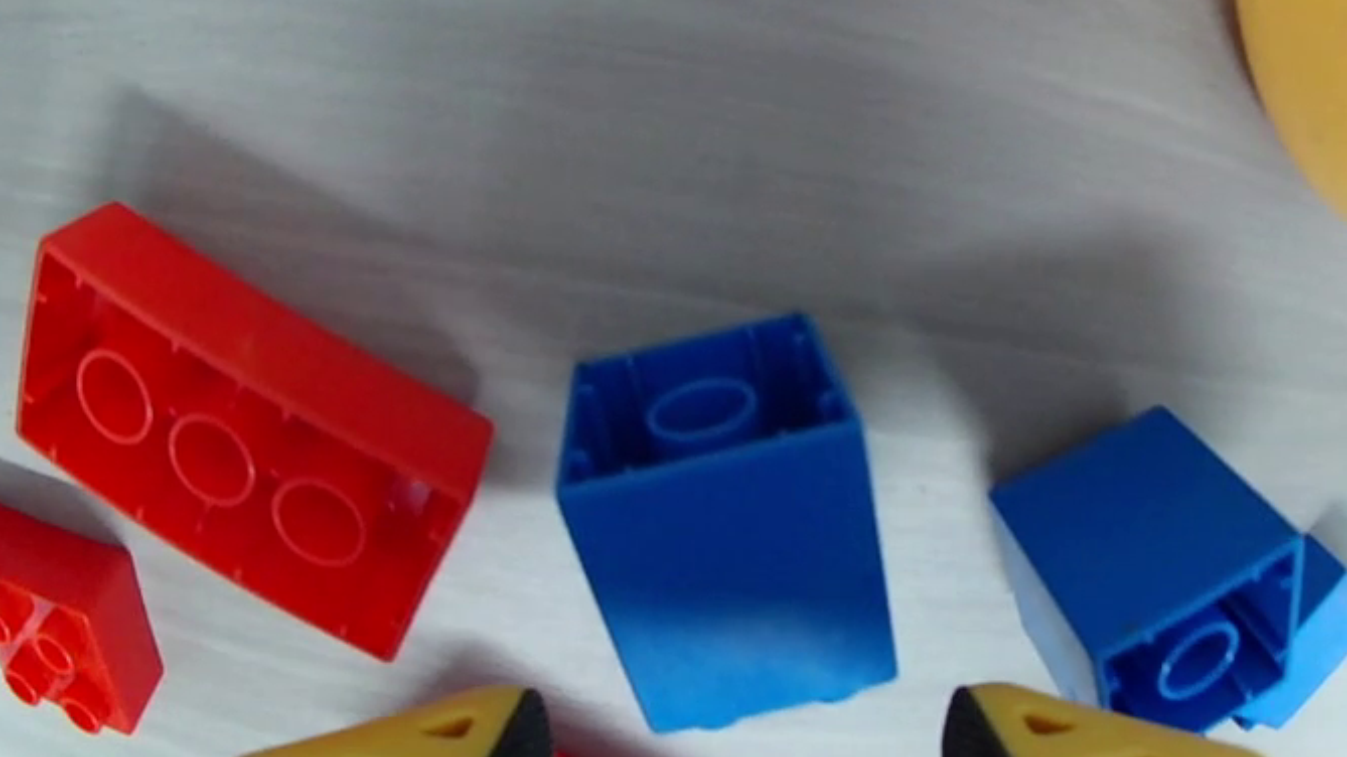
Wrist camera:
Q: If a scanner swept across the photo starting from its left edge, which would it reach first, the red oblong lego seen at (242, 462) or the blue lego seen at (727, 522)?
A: the red oblong lego
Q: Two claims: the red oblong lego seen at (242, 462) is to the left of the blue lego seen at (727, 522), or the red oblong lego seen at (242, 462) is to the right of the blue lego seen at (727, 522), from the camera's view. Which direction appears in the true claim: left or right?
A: left
